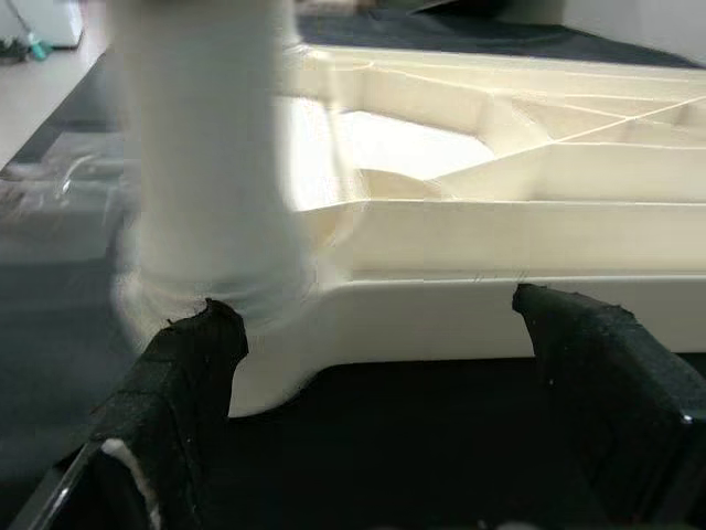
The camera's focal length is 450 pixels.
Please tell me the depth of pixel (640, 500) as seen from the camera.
About 2.6 in.
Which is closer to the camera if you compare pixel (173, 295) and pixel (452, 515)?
Pixel (173, 295).
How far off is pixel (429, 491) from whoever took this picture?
About 5.5 in.
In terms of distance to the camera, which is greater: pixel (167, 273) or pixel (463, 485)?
Pixel (463, 485).
